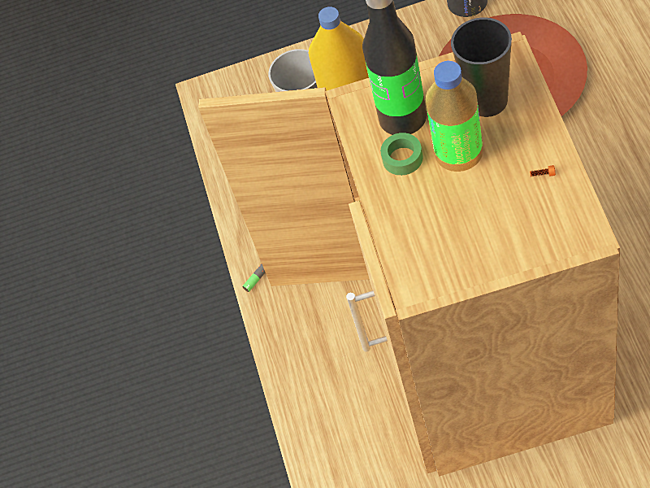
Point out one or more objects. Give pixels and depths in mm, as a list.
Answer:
- bolt (544, 172): 1546 mm
- bottle (454, 119): 1490 mm

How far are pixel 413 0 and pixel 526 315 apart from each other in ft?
6.95

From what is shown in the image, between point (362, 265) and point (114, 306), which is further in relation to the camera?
point (114, 306)

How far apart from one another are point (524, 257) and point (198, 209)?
6.155 feet

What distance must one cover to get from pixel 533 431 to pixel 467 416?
0.460ft

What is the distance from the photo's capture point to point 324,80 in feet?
6.61

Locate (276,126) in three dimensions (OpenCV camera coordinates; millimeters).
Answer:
(-63, -153, 1728)

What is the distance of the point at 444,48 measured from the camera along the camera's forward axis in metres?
2.25

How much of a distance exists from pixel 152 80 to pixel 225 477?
1165mm

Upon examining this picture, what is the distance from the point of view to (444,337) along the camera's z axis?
1.54 metres

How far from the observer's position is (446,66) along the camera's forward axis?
1468mm

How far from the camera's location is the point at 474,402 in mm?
1704

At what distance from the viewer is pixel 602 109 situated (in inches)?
84.86

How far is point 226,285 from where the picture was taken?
316.3 cm

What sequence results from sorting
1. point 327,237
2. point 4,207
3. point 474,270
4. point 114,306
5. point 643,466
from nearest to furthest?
point 474,270, point 643,466, point 327,237, point 114,306, point 4,207

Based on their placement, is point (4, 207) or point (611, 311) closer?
point (611, 311)

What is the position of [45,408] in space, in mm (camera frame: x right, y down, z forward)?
(-648, 381, 3070)

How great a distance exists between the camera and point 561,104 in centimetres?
215.6
